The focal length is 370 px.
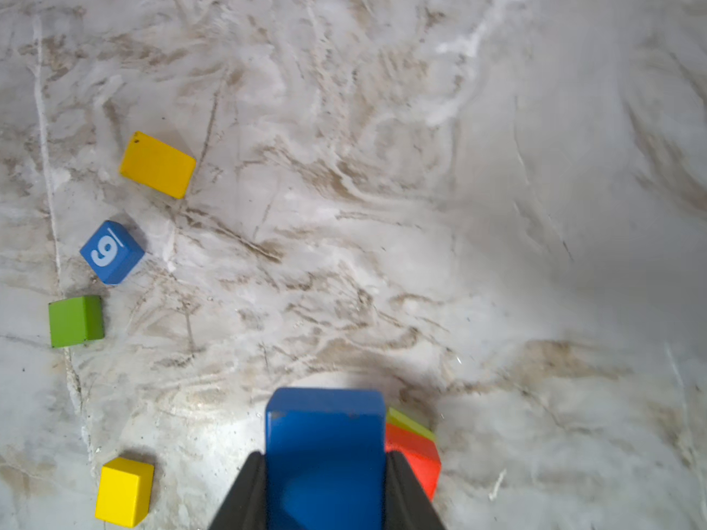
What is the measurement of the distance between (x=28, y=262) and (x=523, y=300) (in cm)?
35.1

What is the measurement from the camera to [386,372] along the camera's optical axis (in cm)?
22.9

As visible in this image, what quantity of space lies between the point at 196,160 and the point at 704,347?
32.5 cm

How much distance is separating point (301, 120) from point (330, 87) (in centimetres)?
2.9

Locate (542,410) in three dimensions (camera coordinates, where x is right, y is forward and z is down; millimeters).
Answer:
(107, 219, 78)

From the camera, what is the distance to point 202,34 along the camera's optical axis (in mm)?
262

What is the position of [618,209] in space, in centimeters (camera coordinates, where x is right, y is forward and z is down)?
(15.3, 22.5, -3.1)

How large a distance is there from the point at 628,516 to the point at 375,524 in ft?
0.66

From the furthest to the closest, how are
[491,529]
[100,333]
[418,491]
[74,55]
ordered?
1. [74,55]
2. [100,333]
3. [491,529]
4. [418,491]

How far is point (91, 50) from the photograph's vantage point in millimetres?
271

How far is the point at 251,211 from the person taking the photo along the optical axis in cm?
24.6

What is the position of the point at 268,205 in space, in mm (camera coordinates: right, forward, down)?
(-59, 245, -38)

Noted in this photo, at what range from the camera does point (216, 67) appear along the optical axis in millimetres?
259

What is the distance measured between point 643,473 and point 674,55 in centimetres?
22.5

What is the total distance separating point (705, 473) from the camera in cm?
20.9

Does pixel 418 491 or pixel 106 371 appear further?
pixel 106 371

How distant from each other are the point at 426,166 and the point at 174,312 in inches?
7.61

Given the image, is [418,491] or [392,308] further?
[392,308]

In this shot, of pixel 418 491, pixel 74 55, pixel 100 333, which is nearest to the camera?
pixel 418 491

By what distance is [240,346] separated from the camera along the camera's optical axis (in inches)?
9.40

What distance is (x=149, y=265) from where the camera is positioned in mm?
250

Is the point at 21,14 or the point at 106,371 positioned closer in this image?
the point at 106,371

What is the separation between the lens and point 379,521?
0.09 m
